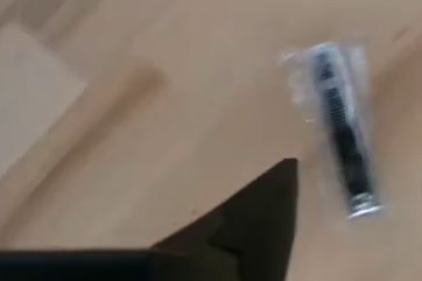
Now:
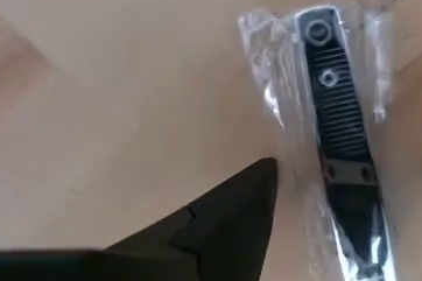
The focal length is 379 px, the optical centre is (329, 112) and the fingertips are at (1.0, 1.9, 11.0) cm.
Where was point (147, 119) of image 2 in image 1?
[224, 117]
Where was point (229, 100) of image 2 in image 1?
[272, 102]
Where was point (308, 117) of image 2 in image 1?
[320, 108]
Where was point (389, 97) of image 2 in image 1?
[368, 94]
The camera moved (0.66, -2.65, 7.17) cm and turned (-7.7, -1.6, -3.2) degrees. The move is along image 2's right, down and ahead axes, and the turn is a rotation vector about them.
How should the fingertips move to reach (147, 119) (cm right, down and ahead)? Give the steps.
In image 1: (224, 117)
Lens distortion: small
With the camera's turn undone = (224, 117) rotated by (7.7, 1.6, 3.2) degrees = (236, 60)
Disparity in x = 236 - 147 = 89 px
Pixels from centre = 236 - 329 = -93 px
Depth = (focal length * move right - pixels from centre * move ahead) / disparity = (379 * 0.66 - (-93) * 7.17) / 89 = (250.14 - (-666.81)) / 89 = 916.95 / 89 = 10.3 cm
Right of the camera = (x - centre x) * depth / focal length = (147 - 329) * 10.3 / 379 = -4.9 cm
Down from the camera = (y - centre y) * depth / focal length = (119 - 112) * 10.3 / 379 = 0.2 cm
Offset = (right, down, depth) - fingertips = (-4.9, 0.2, 10.3) - (1.0, 1.9, 11.0) = (-5.9, -1.7, -0.7) cm
Between the fingers? no
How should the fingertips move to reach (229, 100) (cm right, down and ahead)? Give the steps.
In image 1: (272, 102)
Lens distortion: small
With the camera's turn undone = (272, 102) rotated by (7.7, 1.6, 3.2) degrees = (284, 48)
Disparity in x = 284 - 229 = 55 px
Pixels from centre = 284 - 329 = -45 px
Depth = (focal length * move right - pixels from centre * move ahead) / disparity = (379 * 0.66 - (-45) * 7.17) / 55 = (250.14 - (-322.65)) / 55 = 572.79 / 55 = 10.4 cm
Right of the camera = (x - centre x) * depth / focal length = (229 - 329) * 10.4 / 379 = -2.7 cm
Down from the camera = (y - centre y) * depth / focal length = (100 - 112) * 10.4 / 379 = -0.3 cm
Offset = (right, down, depth) - fingertips = (-2.7, -0.3, 10.4) - (1.0, 1.9, 11.0) = (-3.7, -2.2, -0.6) cm
Between the fingers? no
